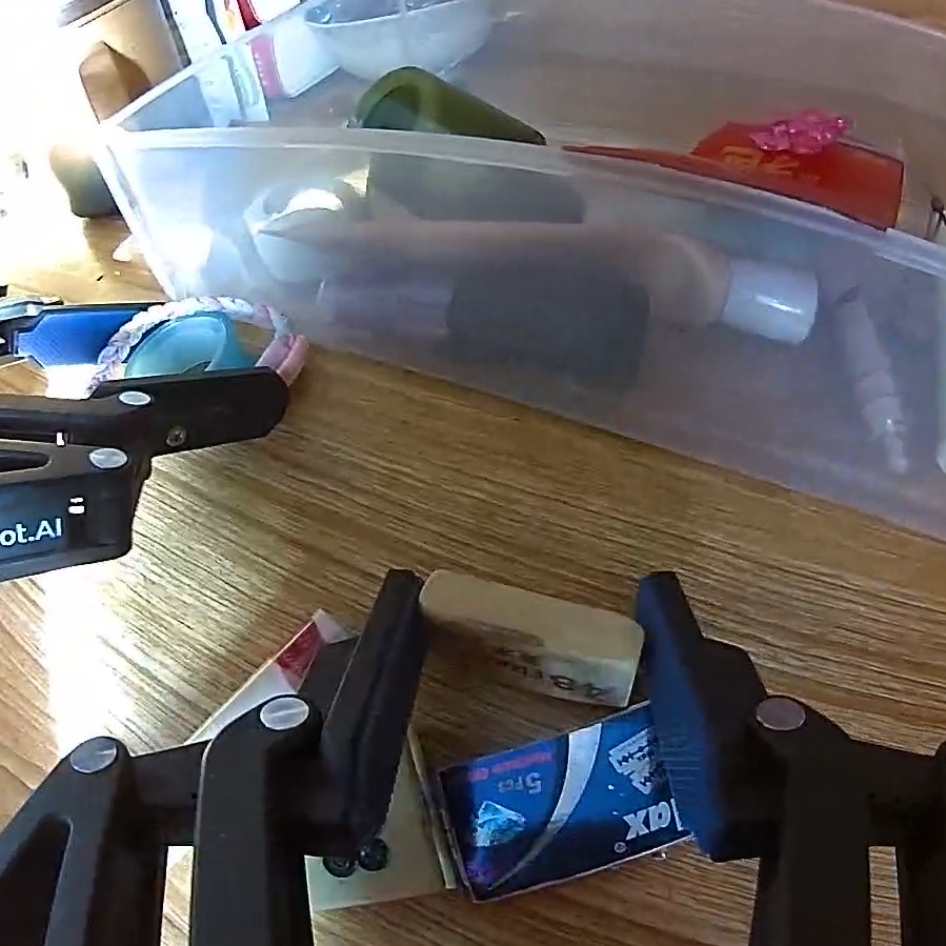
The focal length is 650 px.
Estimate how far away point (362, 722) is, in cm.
7.7
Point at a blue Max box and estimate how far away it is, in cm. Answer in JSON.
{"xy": [558, 808], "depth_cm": 10.0}
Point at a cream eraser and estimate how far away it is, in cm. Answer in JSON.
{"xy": [558, 646], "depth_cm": 10.4}
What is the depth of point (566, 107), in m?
0.253
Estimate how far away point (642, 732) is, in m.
0.107
